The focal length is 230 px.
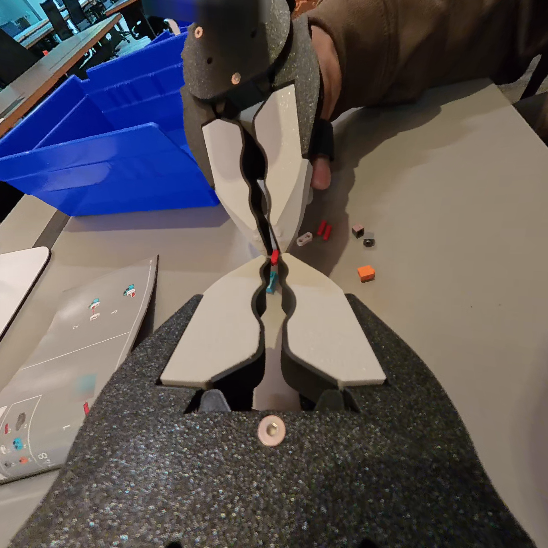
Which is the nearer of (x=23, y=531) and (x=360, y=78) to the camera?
(x=23, y=531)

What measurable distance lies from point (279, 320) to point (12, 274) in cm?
39.2

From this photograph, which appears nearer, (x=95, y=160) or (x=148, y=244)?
(x=95, y=160)

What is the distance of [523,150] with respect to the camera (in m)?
0.192

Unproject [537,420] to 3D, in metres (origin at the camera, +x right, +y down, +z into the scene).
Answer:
(0.134, 0.075, 0.117)

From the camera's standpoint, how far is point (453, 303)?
15.3 centimetres

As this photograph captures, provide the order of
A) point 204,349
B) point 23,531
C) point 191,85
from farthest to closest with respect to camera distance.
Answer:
point 191,85, point 204,349, point 23,531

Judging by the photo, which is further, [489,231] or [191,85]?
[489,231]

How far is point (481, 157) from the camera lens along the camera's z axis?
0.200 metres

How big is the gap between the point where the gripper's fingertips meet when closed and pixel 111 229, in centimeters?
28.0

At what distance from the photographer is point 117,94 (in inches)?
14.31

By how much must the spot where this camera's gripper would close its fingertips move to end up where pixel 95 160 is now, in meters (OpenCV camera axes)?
(-0.175, -0.103, 0.082)

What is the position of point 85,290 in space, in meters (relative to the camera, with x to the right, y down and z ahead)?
(-0.216, 0.018, 0.263)

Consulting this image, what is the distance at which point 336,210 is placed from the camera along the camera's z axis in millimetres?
219

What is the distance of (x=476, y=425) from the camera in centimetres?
12.3

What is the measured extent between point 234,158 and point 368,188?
0.139 meters

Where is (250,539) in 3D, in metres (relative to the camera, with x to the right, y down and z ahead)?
(-0.004, 0.043, 0.037)

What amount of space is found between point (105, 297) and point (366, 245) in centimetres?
26.6

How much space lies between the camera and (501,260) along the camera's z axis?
15.8cm

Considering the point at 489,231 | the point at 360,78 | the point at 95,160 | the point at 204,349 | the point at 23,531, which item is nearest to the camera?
the point at 23,531

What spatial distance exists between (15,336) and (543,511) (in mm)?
444

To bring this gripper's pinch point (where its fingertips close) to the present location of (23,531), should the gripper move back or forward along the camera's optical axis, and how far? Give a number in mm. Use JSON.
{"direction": "back", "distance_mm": 104}

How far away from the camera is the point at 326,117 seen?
176mm

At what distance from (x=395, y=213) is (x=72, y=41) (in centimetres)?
329.4

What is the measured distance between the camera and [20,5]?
13.448 feet

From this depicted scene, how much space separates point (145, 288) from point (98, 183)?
142 mm

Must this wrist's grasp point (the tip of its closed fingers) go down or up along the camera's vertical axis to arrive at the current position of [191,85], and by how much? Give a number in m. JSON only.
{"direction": "up", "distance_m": 0.110}
